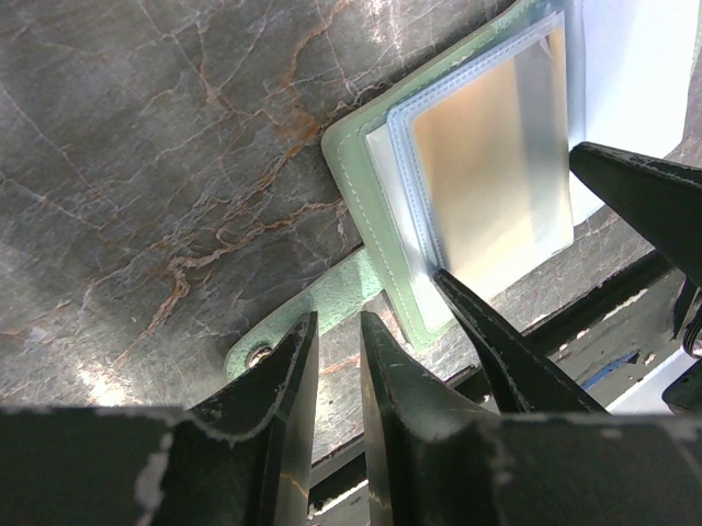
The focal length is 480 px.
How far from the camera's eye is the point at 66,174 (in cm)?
9.5

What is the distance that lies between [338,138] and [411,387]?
0.217 feet

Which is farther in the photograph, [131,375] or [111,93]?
[131,375]

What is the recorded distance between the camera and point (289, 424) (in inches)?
2.73

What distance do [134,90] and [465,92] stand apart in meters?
0.086

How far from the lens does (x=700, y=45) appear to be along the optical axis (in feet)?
0.653

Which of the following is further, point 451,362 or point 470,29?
point 451,362

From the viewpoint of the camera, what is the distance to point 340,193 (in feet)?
0.443

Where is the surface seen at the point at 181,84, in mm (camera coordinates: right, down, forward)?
(-36, -38, 99)

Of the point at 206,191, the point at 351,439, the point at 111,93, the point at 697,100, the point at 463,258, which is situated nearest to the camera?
the point at 111,93

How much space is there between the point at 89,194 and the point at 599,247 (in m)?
0.227

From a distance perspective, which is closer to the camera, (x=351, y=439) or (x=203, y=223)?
(x=203, y=223)

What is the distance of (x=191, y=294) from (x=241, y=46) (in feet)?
0.204

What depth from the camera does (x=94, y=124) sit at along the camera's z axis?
0.308 feet

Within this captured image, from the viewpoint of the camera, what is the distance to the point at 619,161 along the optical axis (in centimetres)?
14.8

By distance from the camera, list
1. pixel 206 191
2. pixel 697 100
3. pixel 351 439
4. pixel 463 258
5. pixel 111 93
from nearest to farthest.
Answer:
pixel 111 93, pixel 206 191, pixel 463 258, pixel 351 439, pixel 697 100

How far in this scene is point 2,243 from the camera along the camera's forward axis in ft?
0.312

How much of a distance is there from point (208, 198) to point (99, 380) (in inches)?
2.21

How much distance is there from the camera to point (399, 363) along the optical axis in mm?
101

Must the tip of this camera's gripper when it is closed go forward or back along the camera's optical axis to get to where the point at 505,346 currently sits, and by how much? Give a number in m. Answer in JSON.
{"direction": "back", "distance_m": 0.019}

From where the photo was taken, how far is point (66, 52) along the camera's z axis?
86mm

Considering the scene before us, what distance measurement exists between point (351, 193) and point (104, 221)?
6.2 cm

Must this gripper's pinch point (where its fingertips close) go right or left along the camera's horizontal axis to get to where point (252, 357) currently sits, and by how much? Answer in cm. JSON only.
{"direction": "left", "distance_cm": 2.6}

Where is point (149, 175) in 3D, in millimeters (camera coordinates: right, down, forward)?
(-45, -19, 104)

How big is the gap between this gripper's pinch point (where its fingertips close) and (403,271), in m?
0.028

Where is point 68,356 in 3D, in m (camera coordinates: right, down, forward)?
(-0.069, 0.023, 0.114)

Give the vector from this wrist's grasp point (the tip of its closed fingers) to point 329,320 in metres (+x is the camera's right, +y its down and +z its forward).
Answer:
(-0.003, 0.000, 0.008)
